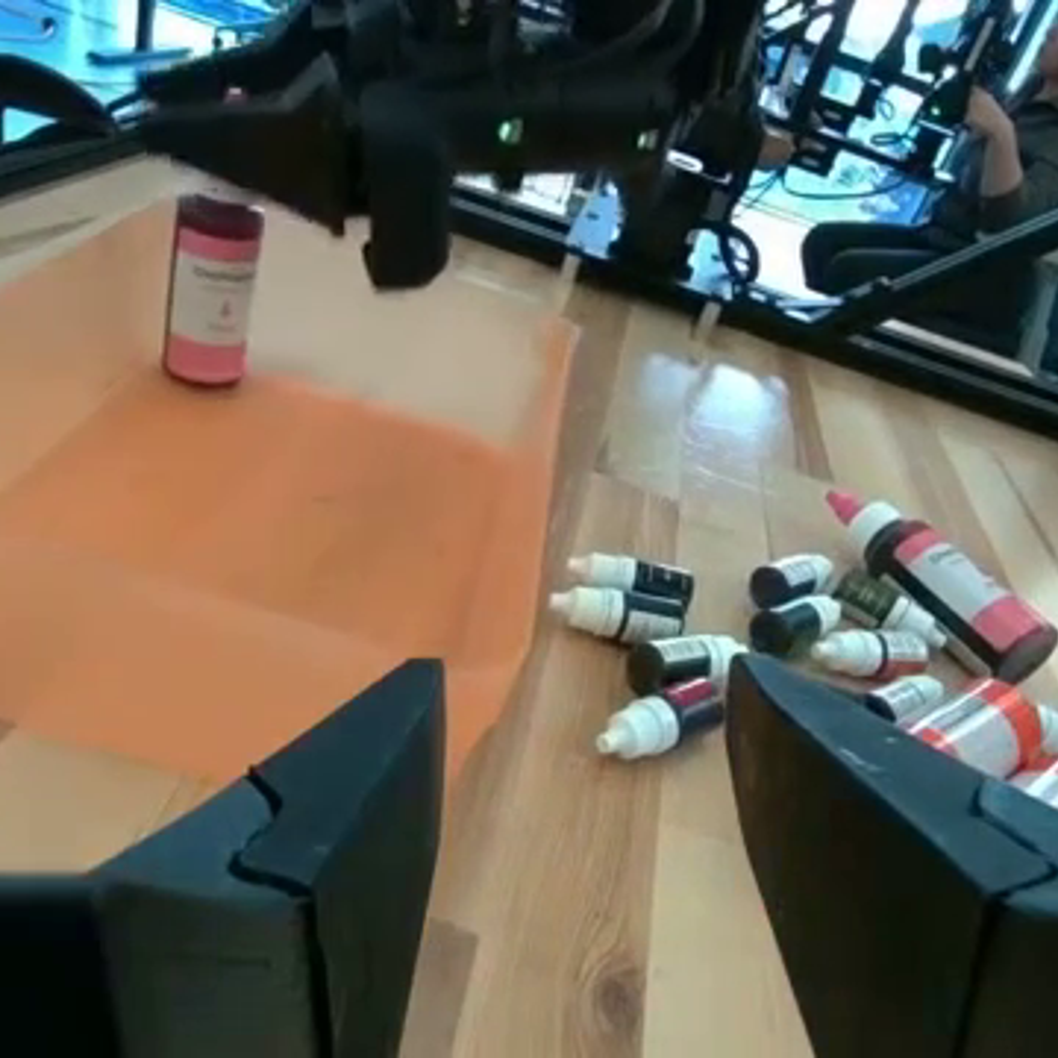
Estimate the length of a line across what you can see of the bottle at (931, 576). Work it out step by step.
Actual size ≈ 12.3 cm
Endpoints: (829, 493), (1039, 663)
Size in pixels = √((1039 − 829)² + (663 − 493)²) = 270 px
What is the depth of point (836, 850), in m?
0.08
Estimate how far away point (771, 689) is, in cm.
9.4
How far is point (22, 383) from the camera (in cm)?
31.8
